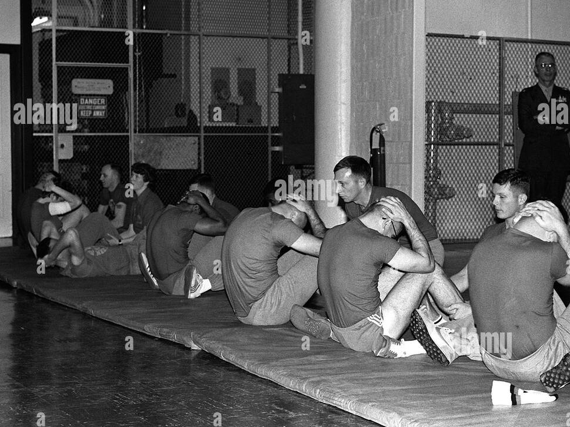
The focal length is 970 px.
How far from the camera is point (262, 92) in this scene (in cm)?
1540

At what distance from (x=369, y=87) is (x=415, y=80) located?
0.71 meters

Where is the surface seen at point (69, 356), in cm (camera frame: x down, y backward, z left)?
(97, -653, 145)

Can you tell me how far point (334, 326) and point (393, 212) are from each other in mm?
825

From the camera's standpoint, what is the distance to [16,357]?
6517 millimetres

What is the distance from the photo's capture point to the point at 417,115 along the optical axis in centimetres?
1080

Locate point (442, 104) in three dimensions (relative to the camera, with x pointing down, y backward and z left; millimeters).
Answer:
(-1422, -12520, -2049)

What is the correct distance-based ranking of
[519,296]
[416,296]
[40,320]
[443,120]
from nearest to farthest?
[519,296] → [416,296] → [40,320] → [443,120]

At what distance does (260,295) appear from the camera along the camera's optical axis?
702 centimetres

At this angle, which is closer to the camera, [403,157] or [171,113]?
[403,157]

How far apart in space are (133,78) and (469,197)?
521 centimetres

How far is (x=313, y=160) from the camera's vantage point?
1255 cm

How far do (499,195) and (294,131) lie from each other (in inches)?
248

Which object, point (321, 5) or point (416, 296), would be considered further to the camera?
point (321, 5)

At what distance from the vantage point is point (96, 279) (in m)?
9.71

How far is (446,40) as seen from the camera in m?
13.0

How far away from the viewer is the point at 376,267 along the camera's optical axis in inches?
230

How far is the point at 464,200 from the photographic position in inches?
524

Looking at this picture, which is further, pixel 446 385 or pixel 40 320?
pixel 40 320

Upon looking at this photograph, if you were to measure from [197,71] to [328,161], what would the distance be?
4.09m

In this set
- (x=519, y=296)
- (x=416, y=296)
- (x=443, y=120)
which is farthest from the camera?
(x=443, y=120)

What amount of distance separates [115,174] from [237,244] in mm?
4262

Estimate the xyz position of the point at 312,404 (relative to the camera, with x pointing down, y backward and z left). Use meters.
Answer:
(1.03, -5.16, -0.15)
